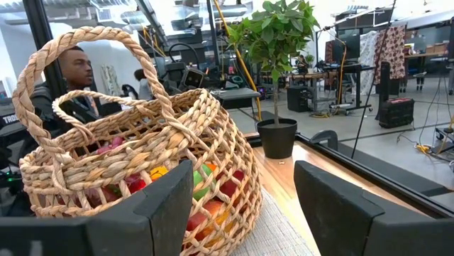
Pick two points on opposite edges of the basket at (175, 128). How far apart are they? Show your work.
Physical span ≈ 27.4 cm
Opposite edges: (14, 105), (258, 171)
Span in pixels = sqrt((258 - 14)^2 + (171 - 105)^2) = 253 px
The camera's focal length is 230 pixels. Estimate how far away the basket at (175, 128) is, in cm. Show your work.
Depth = focal length * physical span / span in pixels = 230 * 27.4 / 253 = 24.9 cm
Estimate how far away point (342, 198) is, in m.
0.07
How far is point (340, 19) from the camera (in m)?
4.97
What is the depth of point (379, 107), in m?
3.51
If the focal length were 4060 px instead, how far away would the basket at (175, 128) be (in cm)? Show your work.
Depth = focal length * physical span / span in pixels = 4060 * 27.4 / 253 = 439.7 cm
